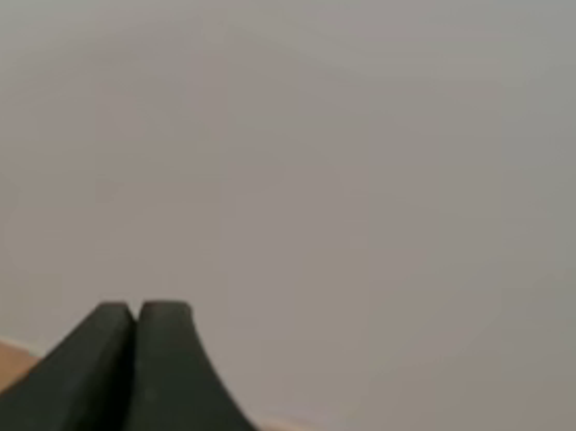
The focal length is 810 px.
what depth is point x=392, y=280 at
17.1 inches
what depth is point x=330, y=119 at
15.6 inches
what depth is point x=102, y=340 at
3.9 inches
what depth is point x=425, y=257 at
16.7 inches
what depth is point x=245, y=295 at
17.6 inches
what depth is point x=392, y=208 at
16.3 inches
